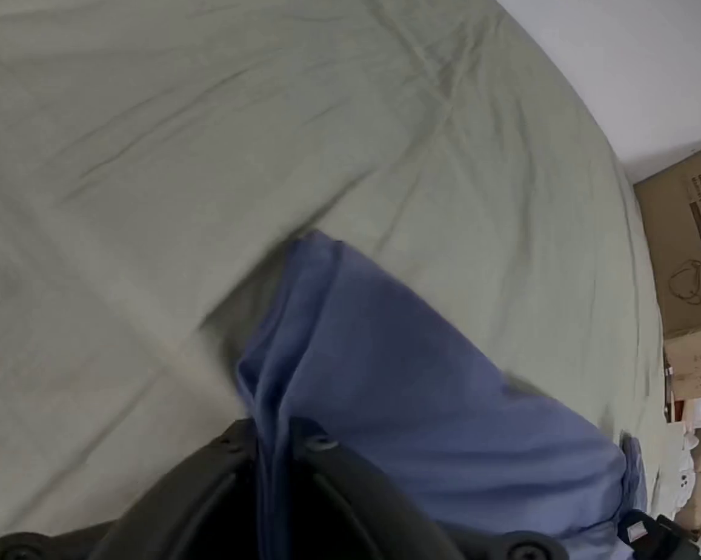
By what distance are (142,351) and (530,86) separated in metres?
0.58

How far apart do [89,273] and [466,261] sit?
186 mm

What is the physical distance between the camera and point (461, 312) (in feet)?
0.60

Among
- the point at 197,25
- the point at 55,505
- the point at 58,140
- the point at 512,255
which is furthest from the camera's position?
the point at 512,255

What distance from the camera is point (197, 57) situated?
136 mm

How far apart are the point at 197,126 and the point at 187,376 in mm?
101

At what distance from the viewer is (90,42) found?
0.11 metres

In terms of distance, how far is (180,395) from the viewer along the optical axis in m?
0.10

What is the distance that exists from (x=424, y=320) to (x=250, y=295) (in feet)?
0.26

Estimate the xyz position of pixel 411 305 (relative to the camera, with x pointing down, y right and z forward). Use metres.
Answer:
(0.011, 0.027, 0.152)

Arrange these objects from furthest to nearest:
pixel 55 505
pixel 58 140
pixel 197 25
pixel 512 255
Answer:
1. pixel 512 255
2. pixel 197 25
3. pixel 58 140
4. pixel 55 505

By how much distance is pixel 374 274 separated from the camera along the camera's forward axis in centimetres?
14.6

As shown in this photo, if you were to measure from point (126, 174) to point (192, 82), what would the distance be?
0.06 meters

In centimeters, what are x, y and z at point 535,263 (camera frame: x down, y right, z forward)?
(-1.2, 14.6, 25.0)

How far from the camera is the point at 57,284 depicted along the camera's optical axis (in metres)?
0.08

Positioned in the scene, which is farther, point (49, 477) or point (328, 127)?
point (328, 127)

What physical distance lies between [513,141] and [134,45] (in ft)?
1.04

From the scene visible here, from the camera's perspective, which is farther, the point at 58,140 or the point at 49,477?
the point at 58,140

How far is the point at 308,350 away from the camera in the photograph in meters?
0.12

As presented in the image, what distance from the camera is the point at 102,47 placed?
0.11m

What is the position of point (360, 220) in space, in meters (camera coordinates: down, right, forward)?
(-0.027, 0.005, 0.159)

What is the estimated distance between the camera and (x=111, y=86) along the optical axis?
0.355 ft

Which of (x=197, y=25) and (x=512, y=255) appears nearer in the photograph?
(x=197, y=25)
